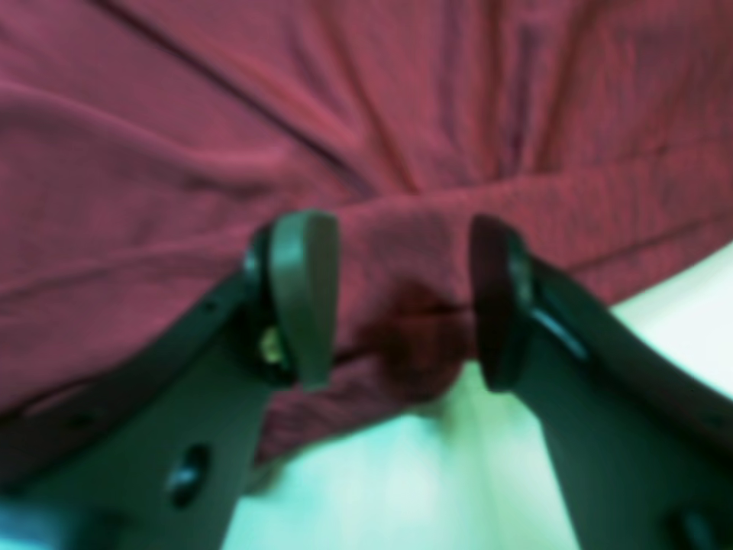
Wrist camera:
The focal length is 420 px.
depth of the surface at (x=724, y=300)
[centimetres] 12.6
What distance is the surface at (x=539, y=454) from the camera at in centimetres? 14.1
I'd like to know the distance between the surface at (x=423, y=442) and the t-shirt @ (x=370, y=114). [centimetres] 12.1
